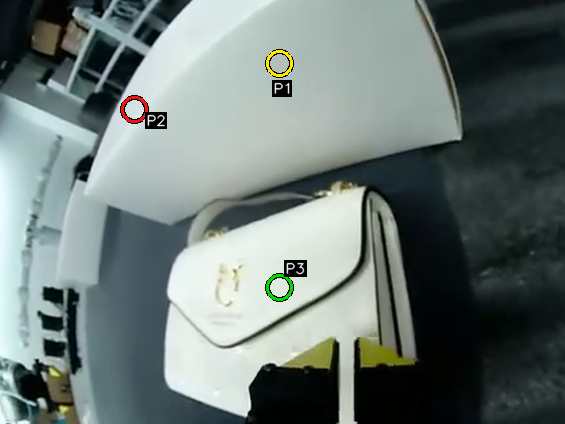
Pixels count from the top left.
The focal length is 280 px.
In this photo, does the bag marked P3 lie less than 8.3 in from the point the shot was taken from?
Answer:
yes
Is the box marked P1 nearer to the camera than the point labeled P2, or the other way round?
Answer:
box marked P1
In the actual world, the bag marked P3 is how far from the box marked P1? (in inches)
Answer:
4.6
